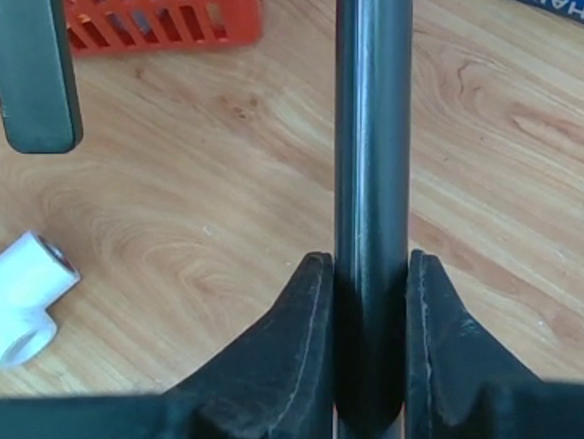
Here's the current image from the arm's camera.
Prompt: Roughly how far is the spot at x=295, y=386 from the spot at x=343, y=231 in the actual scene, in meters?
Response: 0.048 m

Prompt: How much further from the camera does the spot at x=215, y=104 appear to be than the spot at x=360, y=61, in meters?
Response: 0.310 m

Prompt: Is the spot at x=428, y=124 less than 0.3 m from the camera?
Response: no

